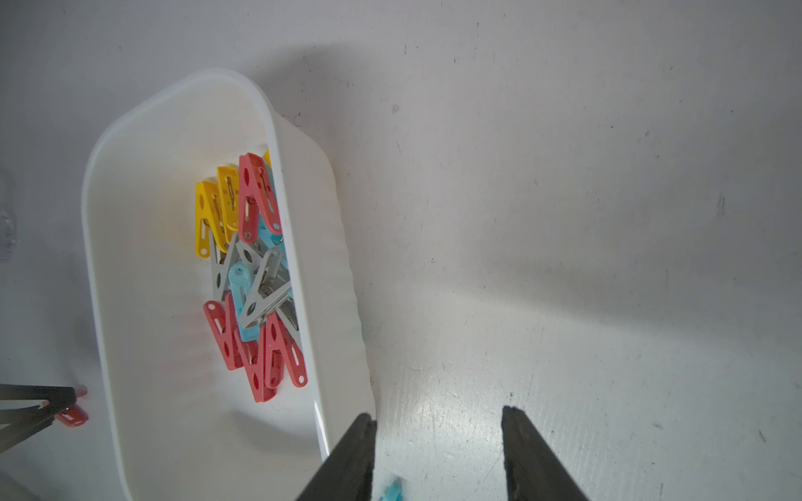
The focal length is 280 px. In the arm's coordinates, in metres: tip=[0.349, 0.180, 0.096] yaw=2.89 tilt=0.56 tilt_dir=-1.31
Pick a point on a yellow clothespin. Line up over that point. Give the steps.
Yellow clothespin: pixel (227, 173)
Going straight down, the gripper lands at: (454, 348)
Error right in the image ≈ -0.168 m
Error up in the image ≈ 0.110 m
Image right, in the arm's axes = (cos(yaw), sin(yaw)) = (cos(2.89), sin(2.89)) = (-0.969, 0.249)
Image up, in the arm's axes = (-sin(yaw), cos(yaw)) = (-0.249, -0.969)
Move = error right * image right + error up * image up = -0.168 * (-0.969, 0.249) + 0.110 * (-0.249, -0.969) = (0.135, -0.148) m
Goal = tip + move = (0.349, 0.180) + (0.135, -0.148) = (0.484, 0.032) m
Length of the move = sqrt(0.135^2 + (-0.148)^2) = 0.200 m
Lined up already (within 0.02 m)? 0.200 >= 0.02, so no
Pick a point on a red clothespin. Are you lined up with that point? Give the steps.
Red clothespin: pixel (221, 315)
Going straight down, the gripper lands at: (454, 348)
Error right in the image ≈ -0.180 m
Error up in the image ≈ 0.009 m
Image right, in the arm's axes = (cos(yaw), sin(yaw)) = (cos(2.89), sin(2.89)) = (-0.969, 0.249)
Image up, in the arm's axes = (-sin(yaw), cos(yaw)) = (-0.249, -0.969)
Move = error right * image right + error up * image up = -0.180 * (-0.969, 0.249) + 0.009 * (-0.249, -0.969) = (0.172, -0.054) m
Goal = tip + move = (0.349, 0.180) + (0.172, -0.054) = (0.521, 0.126) m
Length of the move = sqrt(0.172^2 + (-0.054)^2) = 0.180 m
Lined up (within 0.02 m)? 0.180 >= 0.02, so no
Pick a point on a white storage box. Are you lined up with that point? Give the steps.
White storage box: pixel (201, 444)
Going straight down, the gripper lands at: (454, 348)
Error right in the image ≈ -0.177 m
Error up in the image ≈ -0.074 m
Image right, in the arm's axes = (cos(yaw), sin(yaw)) = (cos(2.89), sin(2.89)) = (-0.969, 0.249)
Image up, in the arm's axes = (-sin(yaw), cos(yaw)) = (-0.249, -0.969)
Move = error right * image right + error up * image up = -0.177 * (-0.969, 0.249) + (-0.074) * (-0.249, -0.969) = (0.190, 0.028) m
Goal = tip + move = (0.349, 0.180) + (0.190, 0.028) = (0.539, 0.208) m
Length of the move = sqrt(0.190^2 + 0.028^2) = 0.192 m
Lined up (within 0.02 m)? 0.192 >= 0.02, so no
